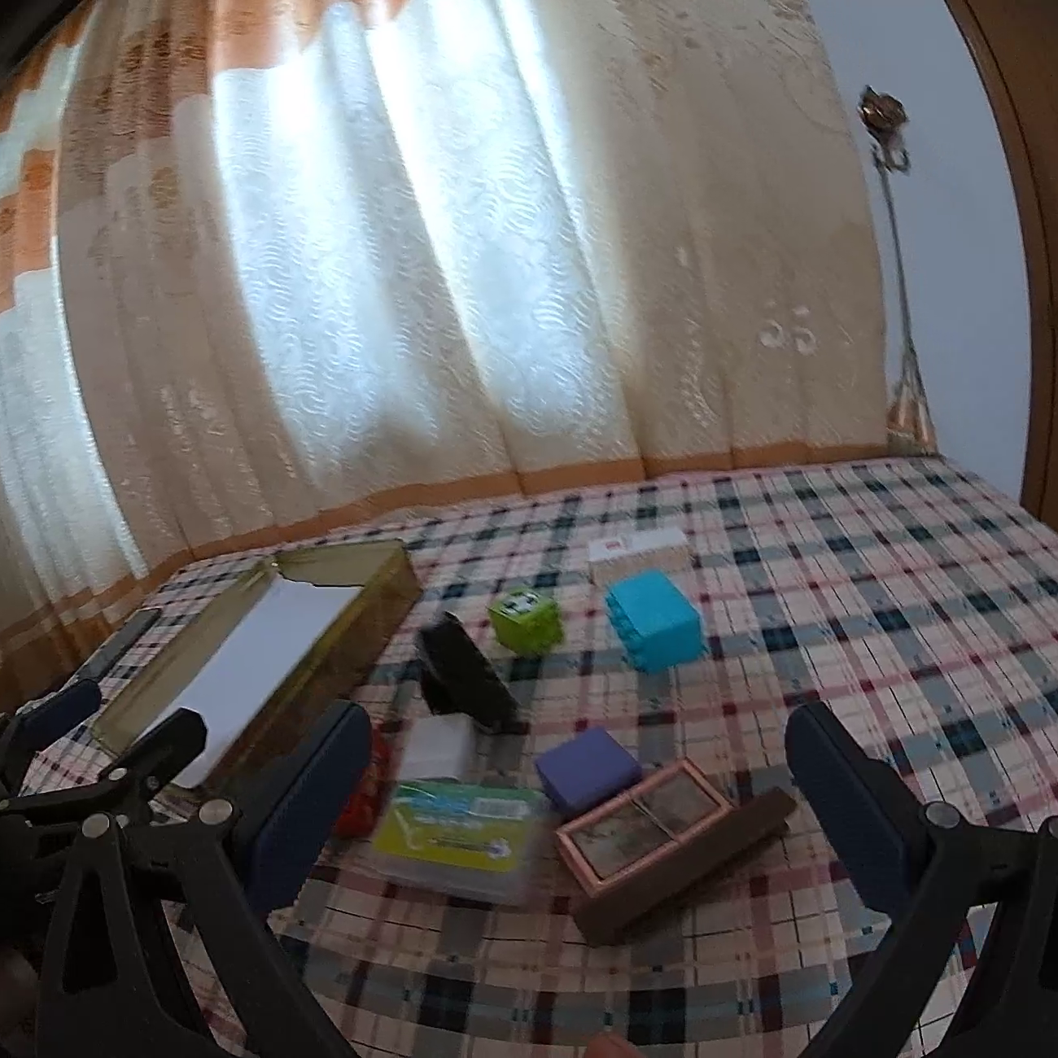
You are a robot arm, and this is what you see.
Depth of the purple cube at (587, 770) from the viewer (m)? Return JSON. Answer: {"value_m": 0.221}
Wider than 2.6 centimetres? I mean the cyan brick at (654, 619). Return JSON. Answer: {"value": true}
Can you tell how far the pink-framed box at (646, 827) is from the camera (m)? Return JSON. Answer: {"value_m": 0.190}
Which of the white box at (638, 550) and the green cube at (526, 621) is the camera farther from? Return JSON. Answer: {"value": "white box"}
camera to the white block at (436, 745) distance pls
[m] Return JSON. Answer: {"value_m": 0.247}
